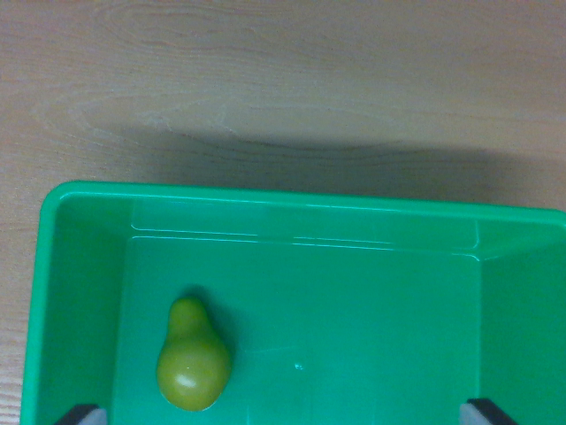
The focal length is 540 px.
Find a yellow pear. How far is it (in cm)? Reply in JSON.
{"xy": [193, 363], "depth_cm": 44.9}
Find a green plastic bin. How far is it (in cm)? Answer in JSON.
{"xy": [360, 310], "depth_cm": 51.9}
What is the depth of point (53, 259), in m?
0.393
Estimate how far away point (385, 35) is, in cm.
54.4
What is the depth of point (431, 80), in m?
0.543
